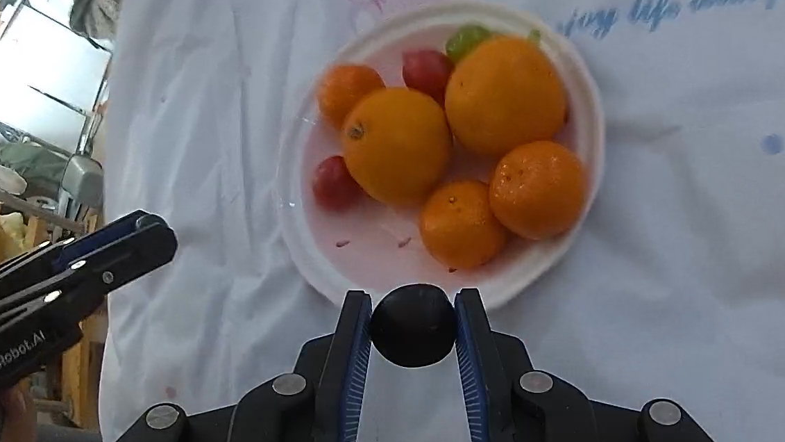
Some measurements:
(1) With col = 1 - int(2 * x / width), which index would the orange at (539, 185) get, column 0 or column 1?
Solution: Column 0
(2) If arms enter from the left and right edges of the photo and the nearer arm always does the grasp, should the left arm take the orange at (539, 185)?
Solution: No
